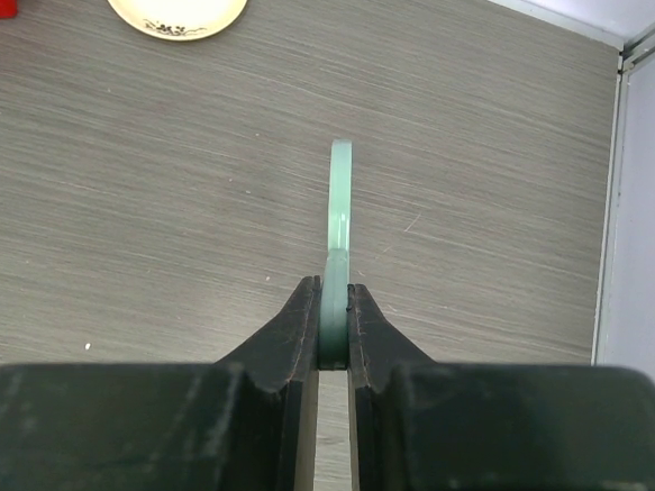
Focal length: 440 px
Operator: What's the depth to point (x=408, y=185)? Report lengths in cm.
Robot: The camera is 48.2 cm from point (x=408, y=185).
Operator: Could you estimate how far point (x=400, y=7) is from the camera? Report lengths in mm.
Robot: Roughly 519 mm from the viewpoint.
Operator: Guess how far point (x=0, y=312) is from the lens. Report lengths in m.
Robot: Maybe 0.400 m.
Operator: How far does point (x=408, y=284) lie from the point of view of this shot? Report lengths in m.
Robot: It's 0.464 m away.
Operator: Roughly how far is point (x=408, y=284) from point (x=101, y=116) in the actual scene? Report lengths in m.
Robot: Roughly 0.356 m.
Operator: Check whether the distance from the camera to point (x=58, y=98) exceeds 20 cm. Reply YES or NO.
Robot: YES.
